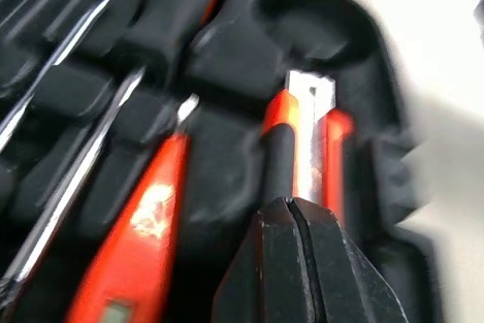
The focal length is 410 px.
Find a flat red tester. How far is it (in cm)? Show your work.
Pixel: (121, 282)
Opposite edges: (84, 277), (163, 311)
Size in pixels = sqrt((163 - 84)^2 + (311 - 277)^2) = 86 px
Real size: about 1.8 cm
Distance from the camera = focal length * real size / size in pixels = 410 * 1.8 / 86 = 8.6 cm
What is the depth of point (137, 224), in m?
0.096
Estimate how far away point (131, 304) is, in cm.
8.5
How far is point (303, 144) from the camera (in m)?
0.122
